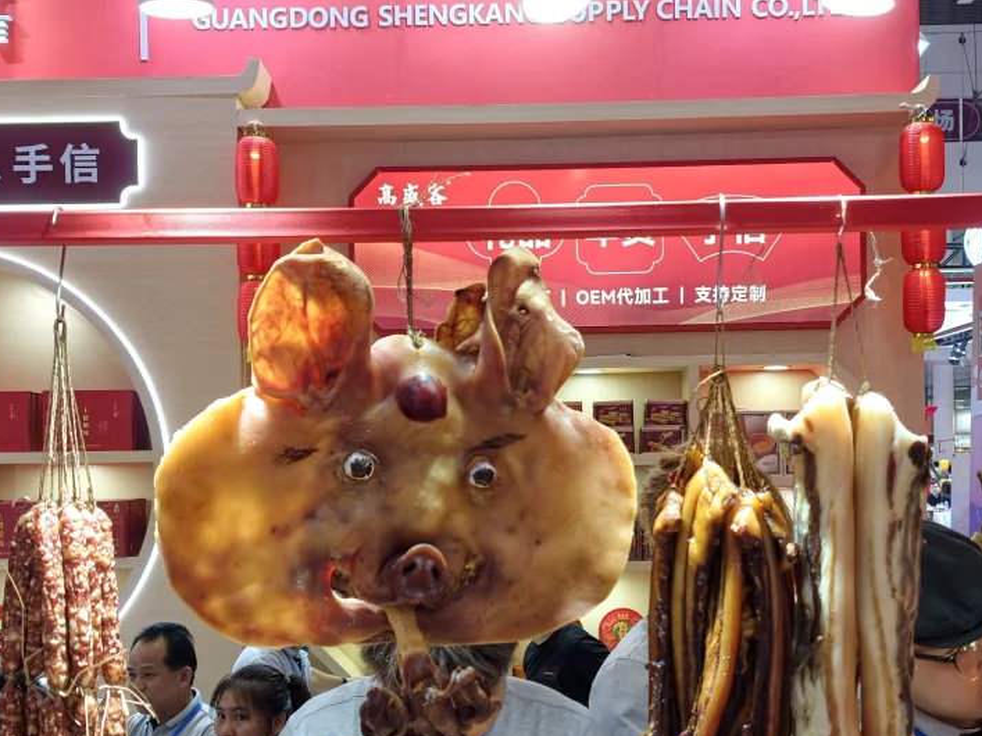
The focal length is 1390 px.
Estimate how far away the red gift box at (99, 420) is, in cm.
488.0
